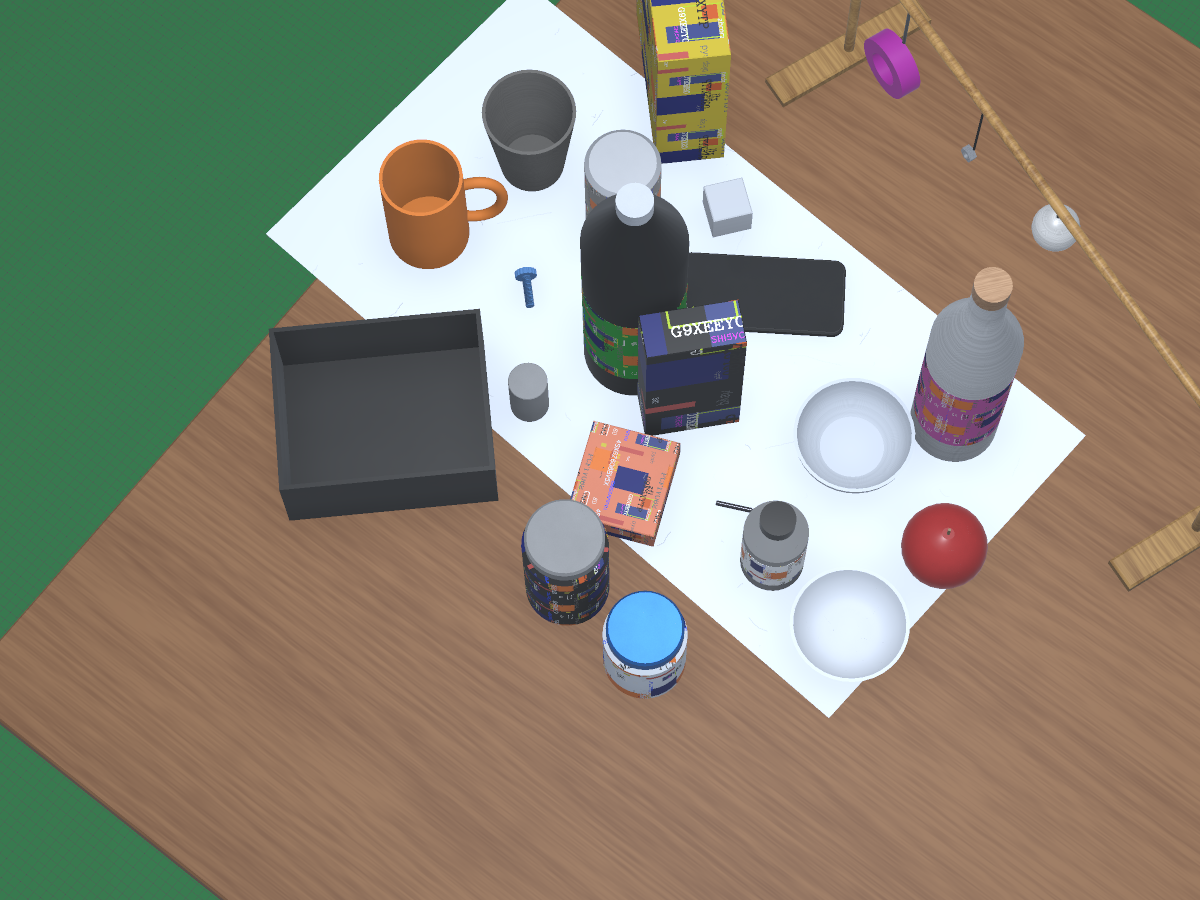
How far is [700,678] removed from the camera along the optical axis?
2523mm

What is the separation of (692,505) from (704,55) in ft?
1.261

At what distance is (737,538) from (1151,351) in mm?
403

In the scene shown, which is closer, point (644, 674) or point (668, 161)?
point (644, 674)

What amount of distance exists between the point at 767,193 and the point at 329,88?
3.415 ft

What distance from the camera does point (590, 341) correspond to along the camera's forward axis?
8.353 feet

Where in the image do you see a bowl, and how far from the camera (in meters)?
(854, 435), 2.591 meters

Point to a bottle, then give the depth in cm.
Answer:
[774,545], 246.4 cm

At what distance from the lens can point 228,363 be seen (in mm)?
3460

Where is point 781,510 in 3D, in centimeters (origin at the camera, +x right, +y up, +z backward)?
(14.9, -5.0, -245.4)

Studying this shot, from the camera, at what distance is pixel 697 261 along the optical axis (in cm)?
264.3

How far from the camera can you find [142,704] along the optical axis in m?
2.519

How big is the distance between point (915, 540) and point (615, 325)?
0.310m

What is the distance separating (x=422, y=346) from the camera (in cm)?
260.9

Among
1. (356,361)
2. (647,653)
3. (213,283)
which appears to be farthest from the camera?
(213,283)

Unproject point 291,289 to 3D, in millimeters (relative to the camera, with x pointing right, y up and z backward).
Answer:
(-359, 187, -3491)

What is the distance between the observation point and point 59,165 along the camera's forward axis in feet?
11.640

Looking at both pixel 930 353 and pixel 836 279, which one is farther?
pixel 836 279

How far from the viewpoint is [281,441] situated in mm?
2521
